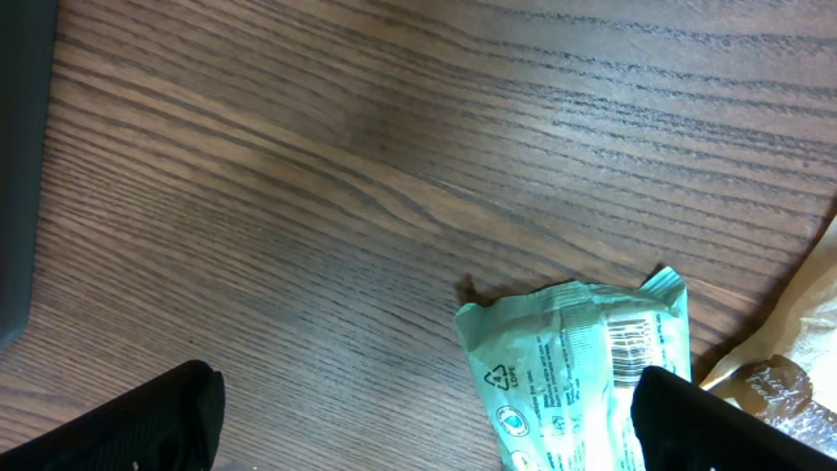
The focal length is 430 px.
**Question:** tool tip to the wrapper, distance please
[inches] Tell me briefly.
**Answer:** Around 3.0 inches to the wrapper.

